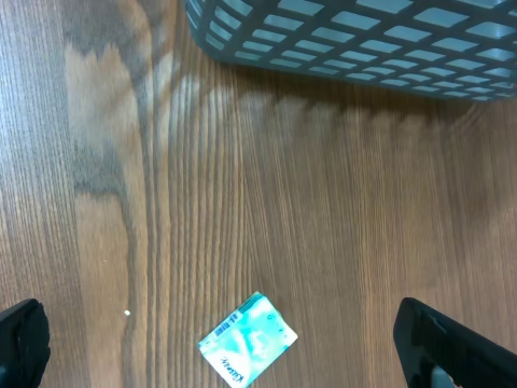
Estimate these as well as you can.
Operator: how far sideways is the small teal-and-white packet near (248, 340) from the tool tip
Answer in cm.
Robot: Should be 2.4 centimeters to the right.
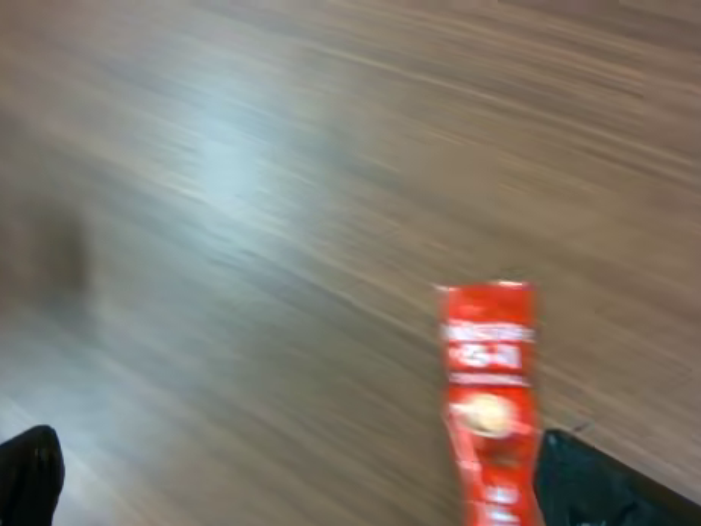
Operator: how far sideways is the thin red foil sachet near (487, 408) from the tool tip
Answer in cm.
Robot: Should be 7.5 centimeters to the right.
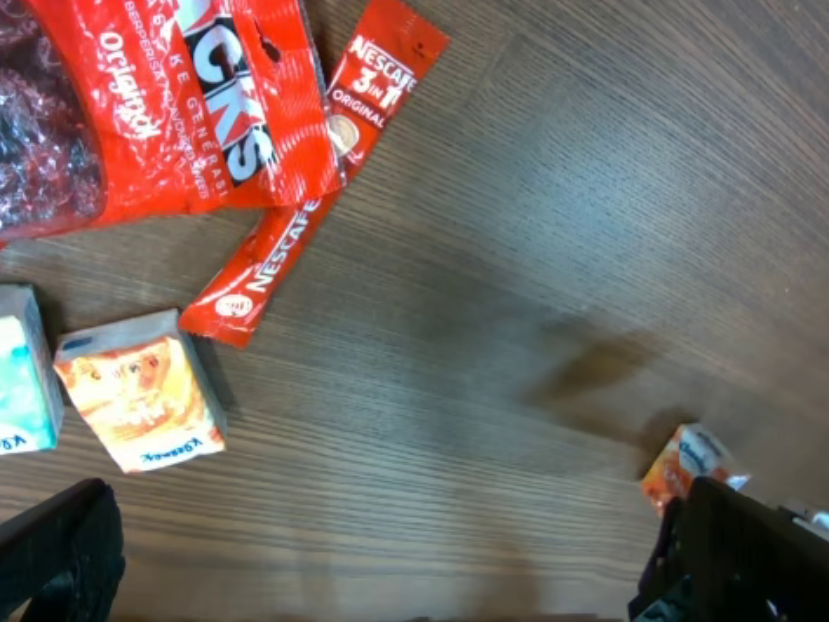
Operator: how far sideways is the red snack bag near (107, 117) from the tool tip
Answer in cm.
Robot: Should be 8.5 centimeters to the left.
